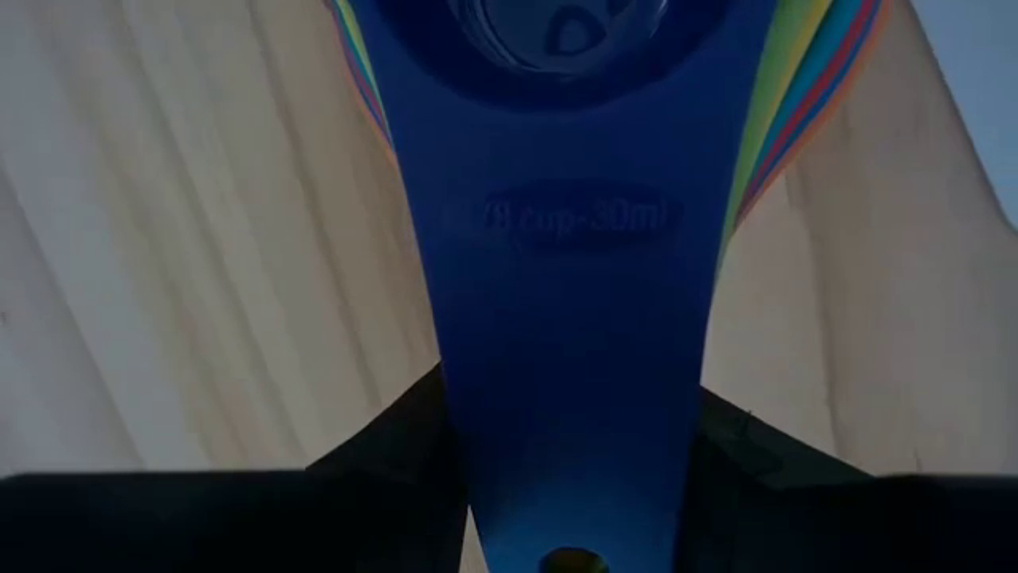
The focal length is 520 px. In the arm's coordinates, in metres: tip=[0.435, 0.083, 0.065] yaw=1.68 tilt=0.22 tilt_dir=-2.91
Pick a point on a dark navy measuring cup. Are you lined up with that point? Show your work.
Dark navy measuring cup: at (571, 303)
Going straight down, the gripper lands at: (560, 381)
Gap right in the image ≈ -0.001 m
Gap up in the image ≈ 0.024 m
Image right, in the arm's axes = (cos(yaw), sin(yaw)) = (cos(1.68), sin(1.68)) = (-0.109, 0.994)
Image up, in the arm's axes = (-sin(yaw), cos(yaw)) = (-0.994, -0.109)
Move = gap right * image right + gap up * image up = -0.001 * (-0.109, 0.994) + 0.024 * (-0.994, -0.109) = (-0.024, -0.004) m
Target = tip + move = (0.435, 0.083) + (-0.024, -0.004) = (0.411, 0.079) m
Length of the move = sqrt((-0.024)^2 + (-0.004)^2) = 0.024 m
Lined up (within 0.02 m)? 0.024 >= 0.02, so no
